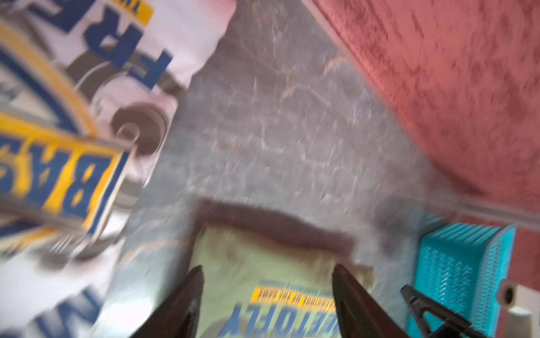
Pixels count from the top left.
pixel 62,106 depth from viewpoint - 10.0 centimeters
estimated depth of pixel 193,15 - 11.6 centimeters
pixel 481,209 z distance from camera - 58.5 centimeters
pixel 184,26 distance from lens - 11.9 centimeters
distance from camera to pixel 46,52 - 9.4 centimeters
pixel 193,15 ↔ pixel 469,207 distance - 84.9 centimeters
